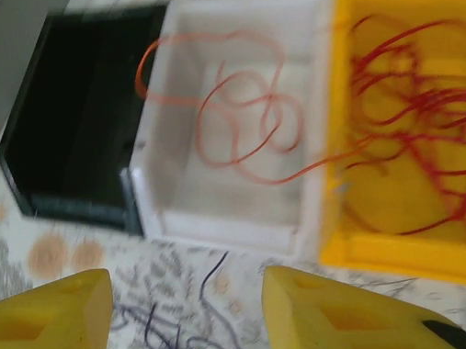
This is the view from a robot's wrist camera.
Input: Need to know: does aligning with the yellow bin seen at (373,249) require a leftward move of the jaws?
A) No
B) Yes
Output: A
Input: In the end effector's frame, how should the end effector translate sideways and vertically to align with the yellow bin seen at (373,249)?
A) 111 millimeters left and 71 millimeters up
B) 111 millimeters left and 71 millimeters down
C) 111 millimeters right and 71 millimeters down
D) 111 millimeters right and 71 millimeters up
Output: C
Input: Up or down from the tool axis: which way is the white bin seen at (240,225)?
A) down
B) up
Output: A
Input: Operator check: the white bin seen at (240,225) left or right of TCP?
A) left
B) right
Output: B
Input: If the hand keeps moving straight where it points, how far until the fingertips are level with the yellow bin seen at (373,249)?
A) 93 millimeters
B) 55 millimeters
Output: A
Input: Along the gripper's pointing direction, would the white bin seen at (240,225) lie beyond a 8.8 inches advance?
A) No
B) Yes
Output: A
